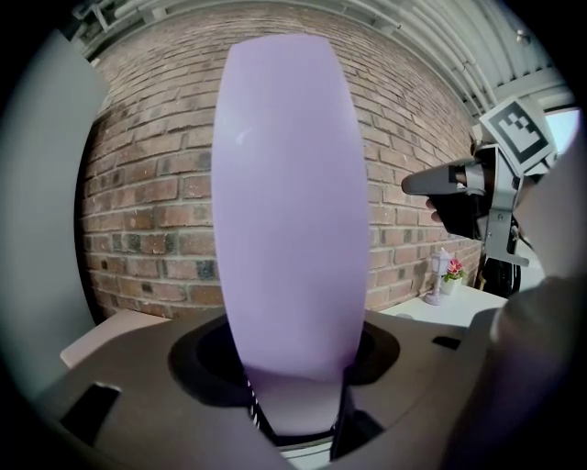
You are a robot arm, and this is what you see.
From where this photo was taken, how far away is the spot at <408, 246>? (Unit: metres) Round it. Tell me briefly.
The depth of the spot at <408, 246> is 0.36 metres.

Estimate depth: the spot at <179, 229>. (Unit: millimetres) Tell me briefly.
Seen from the camera, the spot at <179, 229> lies at a depth of 245 millimetres.

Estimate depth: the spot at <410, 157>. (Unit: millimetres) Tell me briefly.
The spot at <410, 157> lies at roughly 345 millimetres from the camera.

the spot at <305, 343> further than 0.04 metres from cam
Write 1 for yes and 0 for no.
1

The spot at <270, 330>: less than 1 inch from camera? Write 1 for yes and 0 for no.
0

